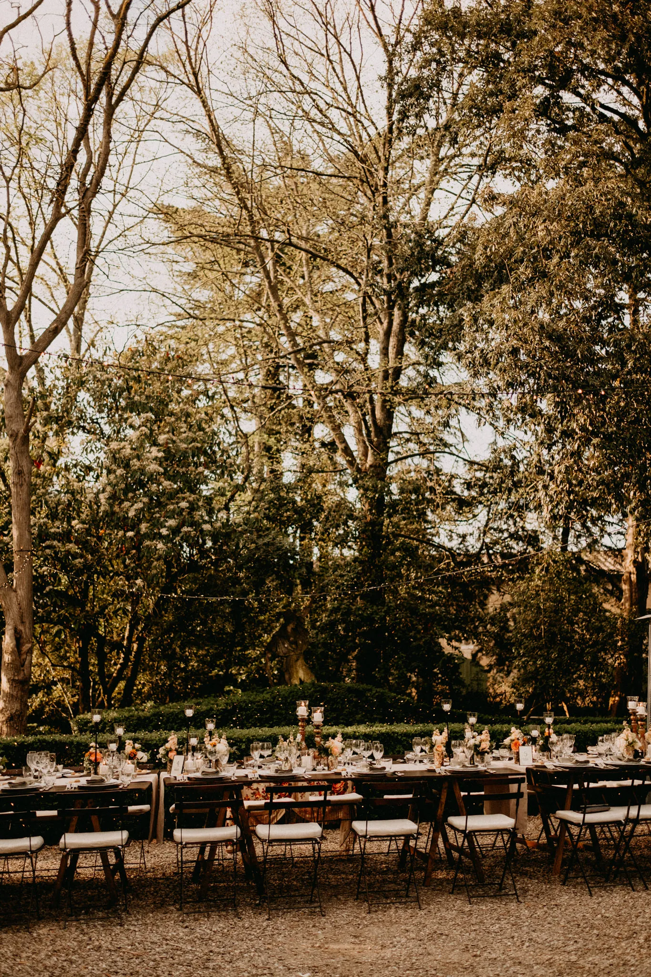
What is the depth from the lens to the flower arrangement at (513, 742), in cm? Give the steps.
Opposite edges: (512, 726), (514, 762)
Physical size across the view ≈ 31.5 cm
Size in pixels = √((514 − 512)² + (762 − 726)²) = 36 px
Focal length ≈ 880 px
Depth = focal length × physical size / size in pixels = 880 × 31.5 / 36 = 770.0 cm
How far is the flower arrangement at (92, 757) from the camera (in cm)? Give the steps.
Opposite edges: (93, 742), (93, 772)
Physical size across the view ≈ 23.7 cm
Size in pixels = 772 − 742 = 30 px
Depth = focal length × physical size / size in pixels = 880 × 23.7 / 30 = 695.2 cm
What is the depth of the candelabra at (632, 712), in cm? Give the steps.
Opposite edges: (633, 695), (633, 733)
Physical size across the view ≈ 34.5 cm
Size in pixels = 733 − 695 = 38 px
Depth = focal length × physical size / size in pixels = 880 × 34.5 / 38 = 798.9 cm
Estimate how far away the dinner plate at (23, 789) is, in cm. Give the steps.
Opposite edges: (0, 789), (41, 788)
Physical size across the view ≈ 28.4 cm
Size in pixels = √((41 − 0)² + (789 − 788)²) = 41 px
Depth = focal length × physical size / size in pixels = 880 × 28.4 / 41 = 609.6 cm
